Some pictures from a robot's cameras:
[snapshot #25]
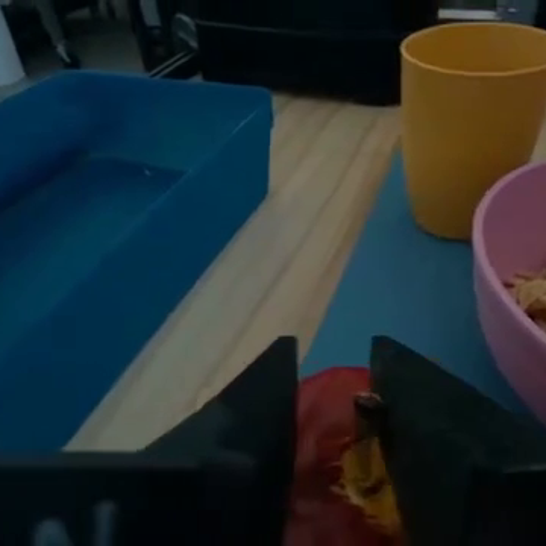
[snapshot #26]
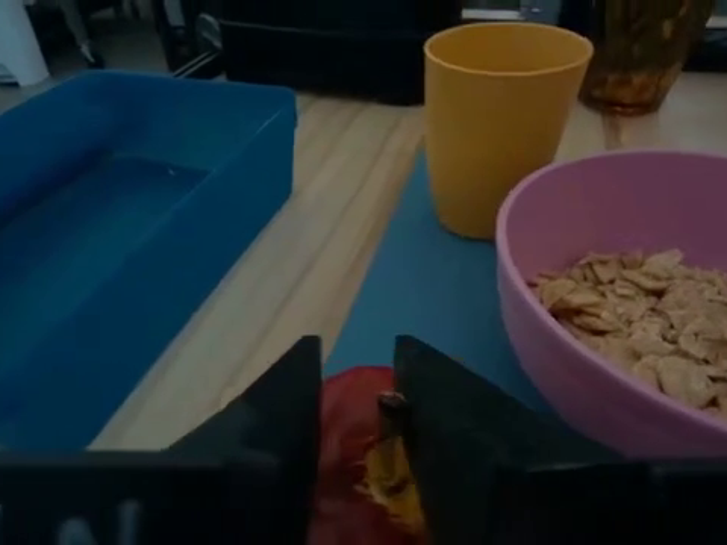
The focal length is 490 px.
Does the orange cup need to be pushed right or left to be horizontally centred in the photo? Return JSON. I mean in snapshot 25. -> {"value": "left"}
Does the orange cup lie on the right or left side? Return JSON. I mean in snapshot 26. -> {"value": "right"}
